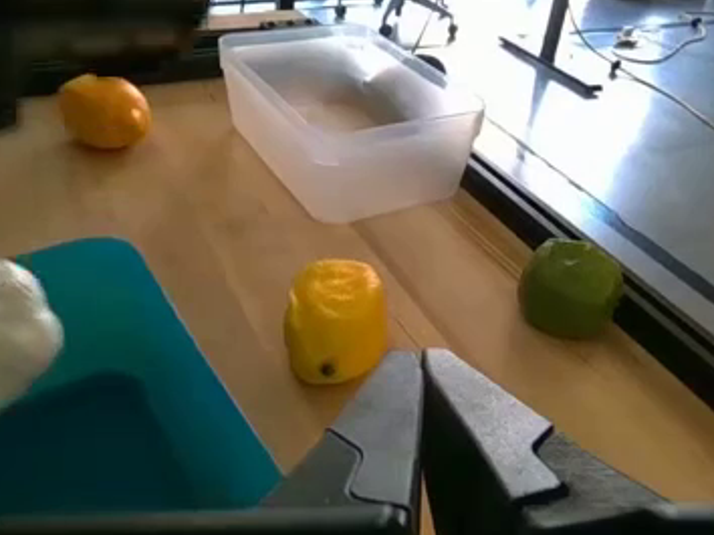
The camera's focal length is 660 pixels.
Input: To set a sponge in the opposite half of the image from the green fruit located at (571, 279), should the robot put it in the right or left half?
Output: left
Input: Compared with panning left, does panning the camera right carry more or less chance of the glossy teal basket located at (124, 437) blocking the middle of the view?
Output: less
